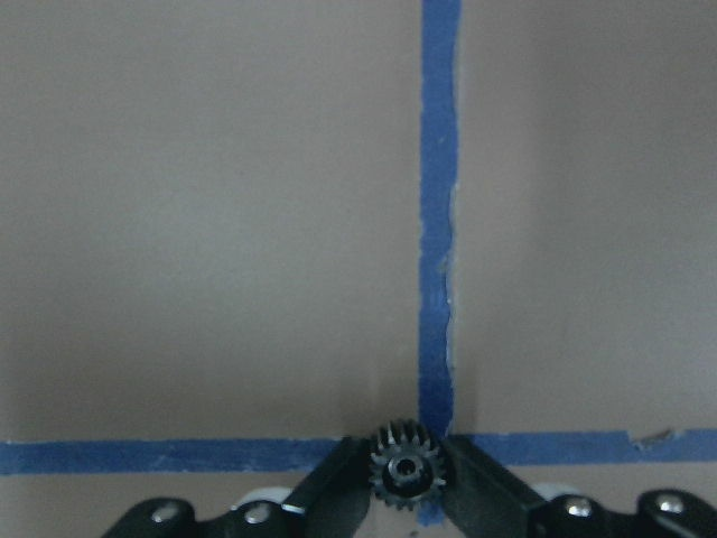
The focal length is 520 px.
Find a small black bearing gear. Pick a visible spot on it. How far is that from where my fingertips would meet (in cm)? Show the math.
Where the fingertips would meet: pixel (401, 457), depth ≈ 16.0 cm
Small black bearing gear: pixel (407, 454), depth ≈ 13.9 cm
Forward = object depth − fingertip depth = 13.9 − 16.0 = -2.1 cm
Right of the fingertips ≈ 0.0 cm
Down from the fingertips ≈ -0.8 cm
Straight-line distance = √(forward² + right² + down²) = √((-2.1)² + 0.0² + (-0.8)²) = 2.2 cm
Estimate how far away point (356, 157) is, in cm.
13.7
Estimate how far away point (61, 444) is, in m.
0.15
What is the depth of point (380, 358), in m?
0.14
